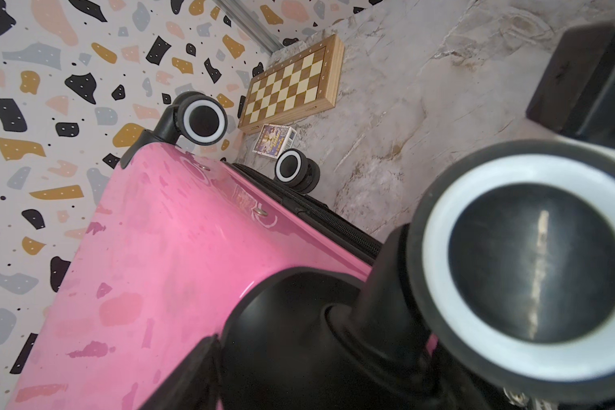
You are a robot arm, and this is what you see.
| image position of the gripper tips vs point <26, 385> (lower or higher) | higher |
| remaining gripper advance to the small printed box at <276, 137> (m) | 0.42 |
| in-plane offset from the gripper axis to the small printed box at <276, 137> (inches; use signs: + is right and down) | -4, 2 |
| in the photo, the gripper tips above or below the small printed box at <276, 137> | below |
